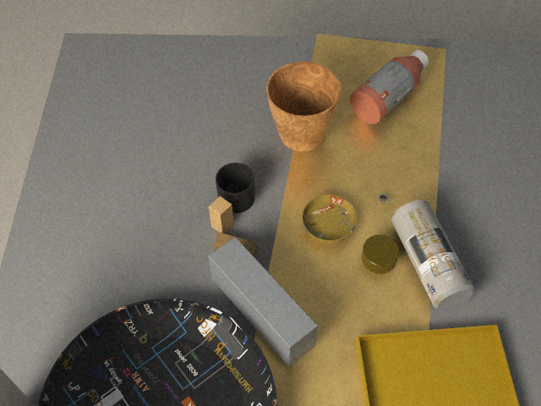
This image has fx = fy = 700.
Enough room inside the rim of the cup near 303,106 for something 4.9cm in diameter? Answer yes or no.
yes
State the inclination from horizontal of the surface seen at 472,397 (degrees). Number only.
0
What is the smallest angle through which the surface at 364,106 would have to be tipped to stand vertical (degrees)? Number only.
0
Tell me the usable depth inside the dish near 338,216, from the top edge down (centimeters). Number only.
1.2
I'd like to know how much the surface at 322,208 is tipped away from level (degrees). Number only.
1
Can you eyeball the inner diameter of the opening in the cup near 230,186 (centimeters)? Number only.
4.7
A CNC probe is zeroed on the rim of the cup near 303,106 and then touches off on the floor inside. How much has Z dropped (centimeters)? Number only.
8.9
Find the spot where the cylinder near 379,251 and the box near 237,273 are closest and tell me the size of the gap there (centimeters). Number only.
11.9
